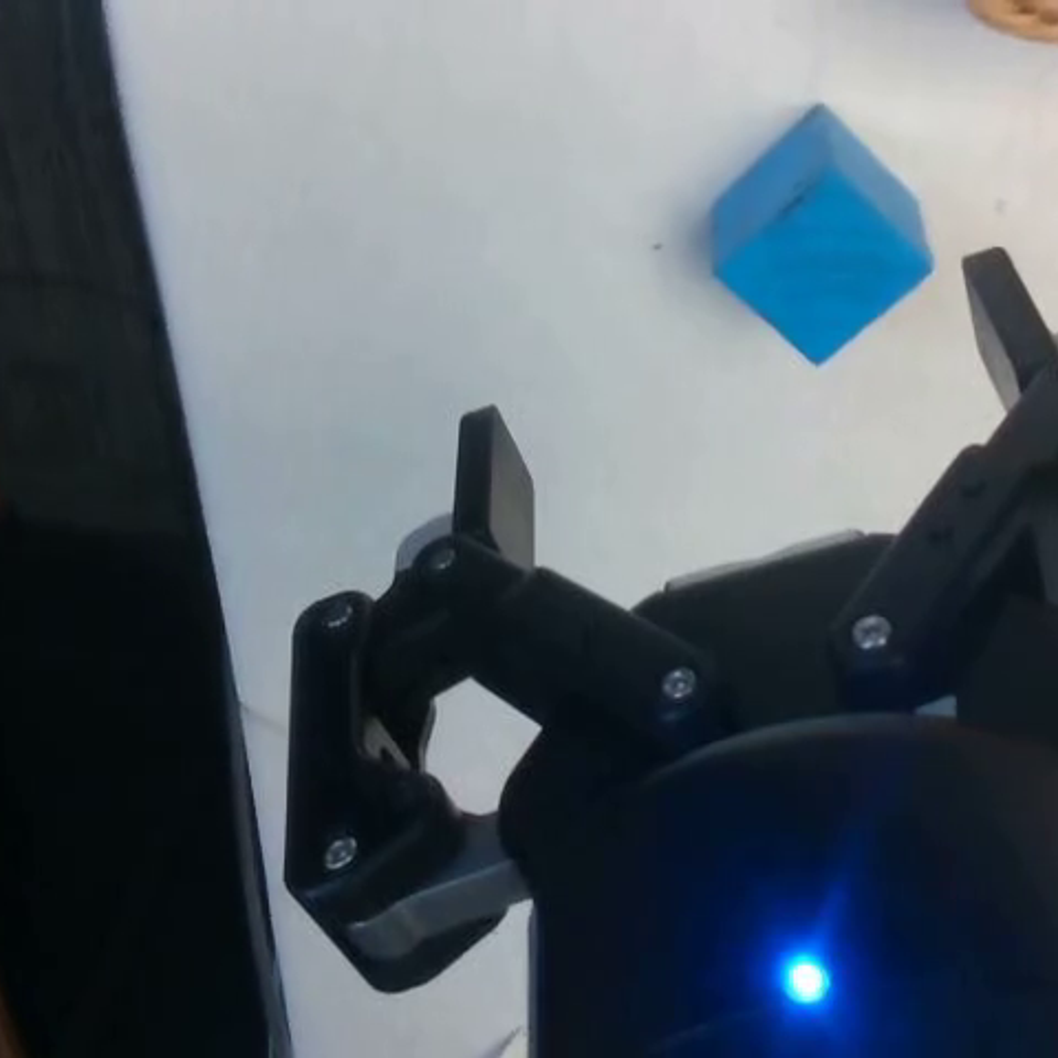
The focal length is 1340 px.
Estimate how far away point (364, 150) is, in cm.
45.8
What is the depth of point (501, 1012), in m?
0.766
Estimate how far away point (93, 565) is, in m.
1.662
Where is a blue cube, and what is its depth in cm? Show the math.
Location: (821, 232)
Edges: (751, 307), (889, 169)
Size in pixels = √((889 − 751)² + (307 − 169)²) = 195 px
Actual size ≈ 6.4 cm
Depth = focal length × actual size ÷ size in pixels = 1340 × 6.4 ÷ 195 = 44.0 cm
